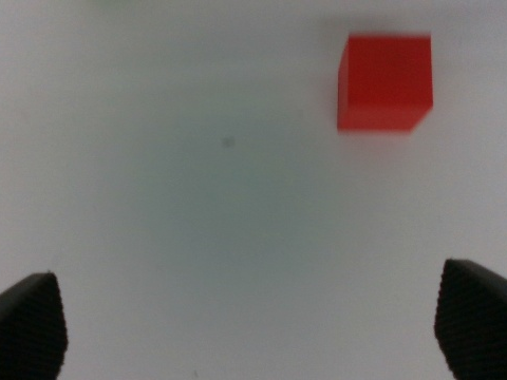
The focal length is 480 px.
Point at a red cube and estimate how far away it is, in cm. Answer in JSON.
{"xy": [383, 82], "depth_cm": 28.1}
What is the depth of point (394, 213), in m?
0.325
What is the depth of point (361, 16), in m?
0.346
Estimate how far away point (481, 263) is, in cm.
31.4
